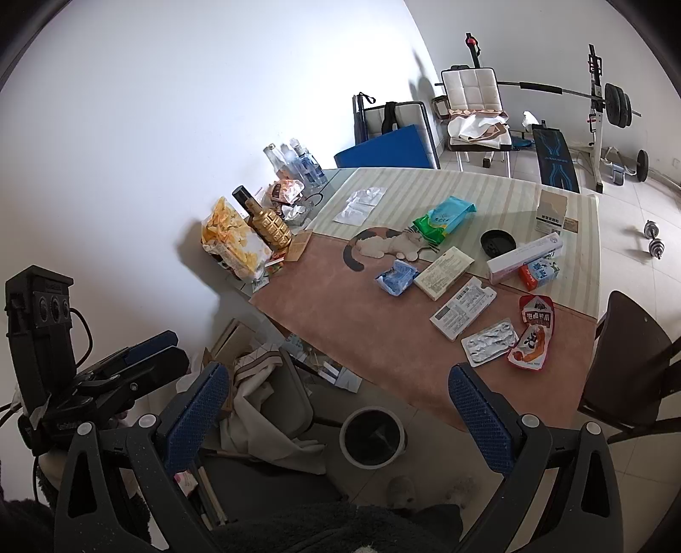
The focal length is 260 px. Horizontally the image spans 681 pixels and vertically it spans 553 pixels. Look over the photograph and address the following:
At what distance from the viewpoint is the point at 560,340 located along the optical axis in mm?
358

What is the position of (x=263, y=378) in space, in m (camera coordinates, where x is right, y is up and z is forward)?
(-0.262, -0.318, 0.860)

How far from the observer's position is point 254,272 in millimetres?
821

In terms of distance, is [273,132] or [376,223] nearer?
[376,223]

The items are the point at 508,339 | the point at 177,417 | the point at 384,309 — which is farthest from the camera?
the point at 384,309

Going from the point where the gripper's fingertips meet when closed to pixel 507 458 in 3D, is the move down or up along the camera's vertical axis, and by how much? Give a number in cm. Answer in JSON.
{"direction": "down", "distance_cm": 1.8}

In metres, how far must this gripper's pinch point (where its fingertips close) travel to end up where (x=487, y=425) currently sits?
0.078

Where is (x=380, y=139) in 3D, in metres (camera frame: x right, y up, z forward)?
(0.204, 0.724, 1.116)

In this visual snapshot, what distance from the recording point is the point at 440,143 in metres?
1.936

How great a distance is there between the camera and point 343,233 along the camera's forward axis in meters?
0.803

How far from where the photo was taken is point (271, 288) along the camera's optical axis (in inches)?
31.86

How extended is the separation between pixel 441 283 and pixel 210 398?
0.525 metres

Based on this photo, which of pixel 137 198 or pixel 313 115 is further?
pixel 313 115

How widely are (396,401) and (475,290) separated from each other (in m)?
0.802

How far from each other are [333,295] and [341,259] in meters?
0.122

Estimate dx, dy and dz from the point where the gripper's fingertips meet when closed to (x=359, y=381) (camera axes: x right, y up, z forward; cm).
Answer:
(10.1, -42.6, 111.0)

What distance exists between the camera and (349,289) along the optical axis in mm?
670

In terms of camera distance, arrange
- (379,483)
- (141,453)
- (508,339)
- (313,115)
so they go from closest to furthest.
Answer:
(141,453)
(508,339)
(379,483)
(313,115)

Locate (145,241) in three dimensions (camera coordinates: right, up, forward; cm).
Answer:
(-66.7, 16.2, 71.7)

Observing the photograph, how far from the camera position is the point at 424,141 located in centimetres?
110.6

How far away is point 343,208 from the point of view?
87.9cm

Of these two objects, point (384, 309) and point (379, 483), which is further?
point (379, 483)

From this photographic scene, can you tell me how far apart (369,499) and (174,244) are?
1312 millimetres

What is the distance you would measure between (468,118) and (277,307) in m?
1.612

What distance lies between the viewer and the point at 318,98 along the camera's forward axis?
1.020 m

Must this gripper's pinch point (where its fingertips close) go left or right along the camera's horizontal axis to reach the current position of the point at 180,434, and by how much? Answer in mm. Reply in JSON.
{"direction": "left", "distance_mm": 57}

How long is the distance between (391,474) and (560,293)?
3.206ft
